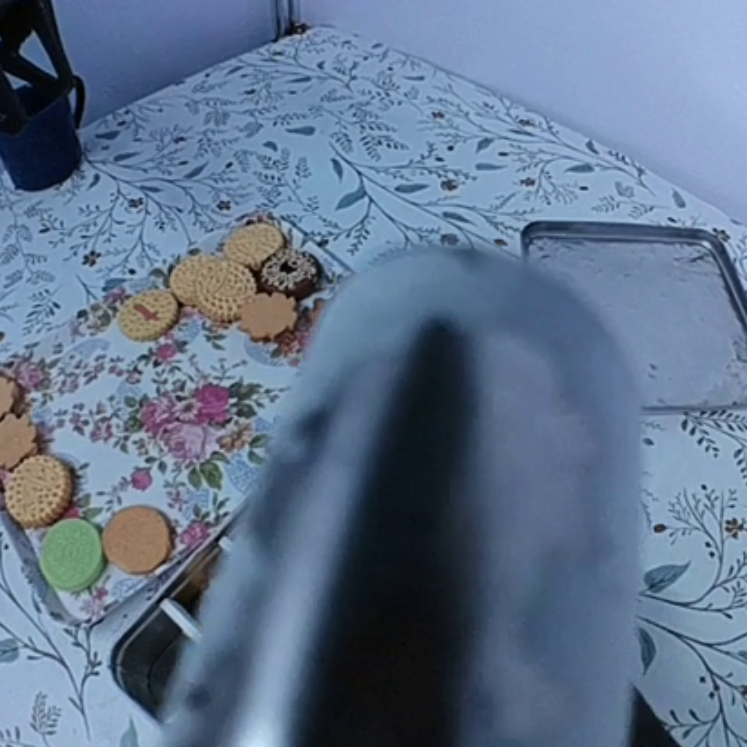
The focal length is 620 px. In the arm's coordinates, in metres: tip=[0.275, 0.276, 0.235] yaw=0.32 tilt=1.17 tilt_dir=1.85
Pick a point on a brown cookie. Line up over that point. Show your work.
Brown cookie: pixel (135, 539)
Going straight down, the gripper lands at: (436, 737)
Offset right in the image: about -0.173 m
Offset up in the image: about 0.093 m
Image right, in the arm's axes = (cos(yaw), sin(yaw)) = (cos(0.32), sin(0.32)) = (0.949, 0.315)
Image up, in the arm's axes = (-sin(yaw), cos(yaw)) = (-0.315, 0.949)
Move = offset right * image right + offset up * image up = -0.173 * (0.949, 0.315) + 0.093 * (-0.315, 0.949) = (-0.193, 0.034) m
Target = tip + move = (0.275, 0.276) + (-0.193, 0.034) = (0.082, 0.310) m
Length of the move = sqrt((-0.193)^2 + 0.034^2) = 0.196 m
Already lined up (within 0.02 m)? 0.196 >= 0.02, so no
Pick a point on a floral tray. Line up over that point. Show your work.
Floral tray: pixel (156, 423)
Going straight down, the gripper lands at: (436, 737)
Offset right in the image: about -0.182 m
Offset up in the image: about 0.175 m
Image right, in the arm's axes = (cos(yaw), sin(yaw)) = (cos(0.32), sin(0.32)) = (0.949, 0.315)
Image up, in the arm's axes = (-sin(yaw), cos(yaw)) = (-0.315, 0.949)
Move = offset right * image right + offset up * image up = -0.182 * (0.949, 0.315) + 0.175 * (-0.315, 0.949) = (-0.228, 0.109) m
Target = tip + move = (0.275, 0.276) + (-0.228, 0.109) = (0.047, 0.385) m
Length of the move = sqrt((-0.228)^2 + 0.109^2) = 0.253 m
Already lined up (within 0.02 m)? 0.253 >= 0.02, so no
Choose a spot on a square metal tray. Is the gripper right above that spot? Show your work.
Square metal tray: pixel (664, 285)
Going straight down, the gripper lands at: (436, 737)
Offset right in the image: about 0.178 m
Offset up in the image: about 0.321 m
Image right, in the arm's axes = (cos(yaw), sin(yaw)) = (cos(0.32), sin(0.32)) = (0.949, 0.315)
Image up, in the arm's axes = (-sin(yaw), cos(yaw)) = (-0.315, 0.949)
Move = offset right * image right + offset up * image up = 0.178 * (0.949, 0.315) + 0.321 * (-0.315, 0.949) = (0.068, 0.361) m
Target = tip + move = (0.275, 0.276) + (0.068, 0.361) = (0.343, 0.637) m
Length of the move = sqrt(0.068^2 + 0.361^2) = 0.367 m
Lined up (within 0.02 m)? 0.367 >= 0.02, so no
